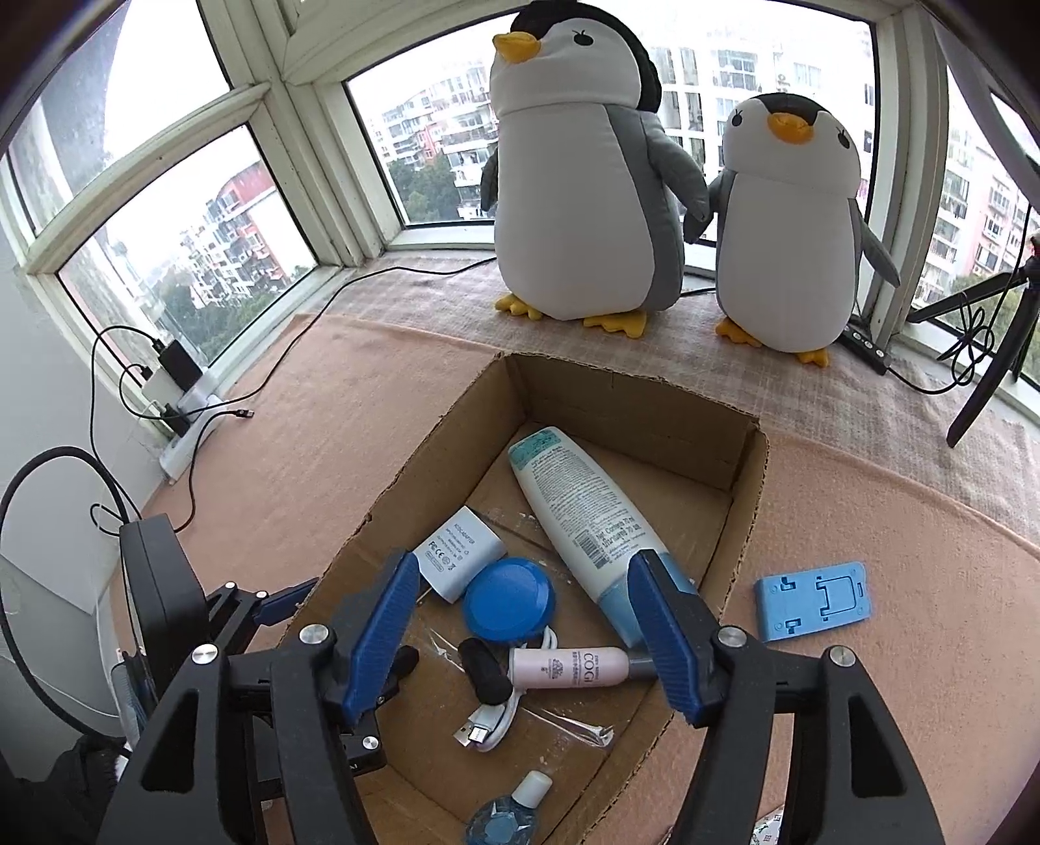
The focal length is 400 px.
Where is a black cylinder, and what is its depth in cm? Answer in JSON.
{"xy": [484, 669], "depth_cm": 16.8}
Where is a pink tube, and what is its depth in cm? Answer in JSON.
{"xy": [572, 666], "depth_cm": 16.1}
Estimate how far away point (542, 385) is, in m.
0.25
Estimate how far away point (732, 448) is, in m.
0.20
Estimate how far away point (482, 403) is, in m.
0.24
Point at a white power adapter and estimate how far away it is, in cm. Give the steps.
Location: (458, 550)
Opposite edges: (427, 582), (487, 525)
Size in the image = √((487 - 427)² + (582 - 525)²) = 83 px
Real size ≈ 4.6 cm
Distance = focal length × real size / size in the image = 400 × 4.6 / 83 = 22.2 cm
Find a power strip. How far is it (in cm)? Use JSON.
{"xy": [177, 461], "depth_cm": 37.1}
